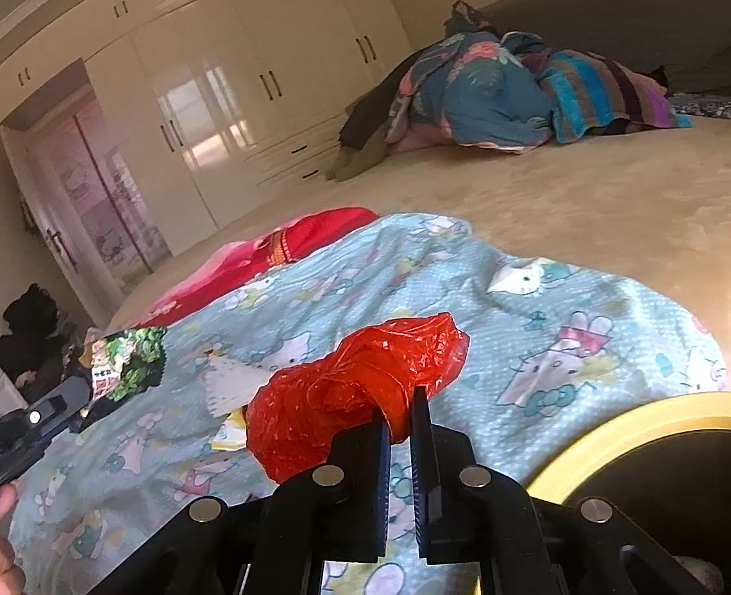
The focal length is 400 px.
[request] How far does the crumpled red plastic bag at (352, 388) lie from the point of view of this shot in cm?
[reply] 11 centimetres
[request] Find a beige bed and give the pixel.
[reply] (628, 214)
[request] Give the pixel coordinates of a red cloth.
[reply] (301, 240)
